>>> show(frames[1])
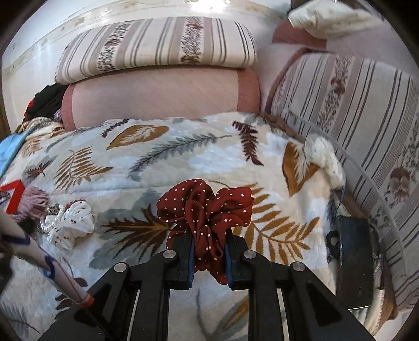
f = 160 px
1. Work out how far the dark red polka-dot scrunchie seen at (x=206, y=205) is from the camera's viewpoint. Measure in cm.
It's about 10.8 centimeters away.
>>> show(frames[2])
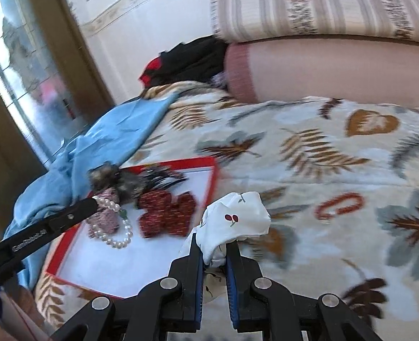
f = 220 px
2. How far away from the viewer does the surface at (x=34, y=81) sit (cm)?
I'd estimate 80.6 centimeters.
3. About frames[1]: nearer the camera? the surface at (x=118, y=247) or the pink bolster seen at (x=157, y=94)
The surface at (x=118, y=247), I think.
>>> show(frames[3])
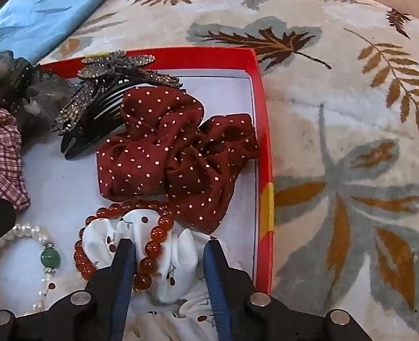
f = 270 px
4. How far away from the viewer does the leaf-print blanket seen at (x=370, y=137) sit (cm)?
About 17.9 centimeters from the camera.
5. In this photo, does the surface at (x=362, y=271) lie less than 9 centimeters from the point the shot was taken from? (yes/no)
no
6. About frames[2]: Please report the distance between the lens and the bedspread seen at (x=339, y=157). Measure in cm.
Estimated at 33.3 centimeters.
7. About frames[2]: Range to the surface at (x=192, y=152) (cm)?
Maybe 47.8 centimeters.
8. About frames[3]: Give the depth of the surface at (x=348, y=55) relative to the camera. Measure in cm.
Its depth is about 23.8 centimeters.
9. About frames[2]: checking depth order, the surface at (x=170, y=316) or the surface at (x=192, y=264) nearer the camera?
The closer one is the surface at (x=170, y=316).
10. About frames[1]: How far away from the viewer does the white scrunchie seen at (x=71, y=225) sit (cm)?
The camera is 14.4 centimeters from the white scrunchie seen at (x=71, y=225).
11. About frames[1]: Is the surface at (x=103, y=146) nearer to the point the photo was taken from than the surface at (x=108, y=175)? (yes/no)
no
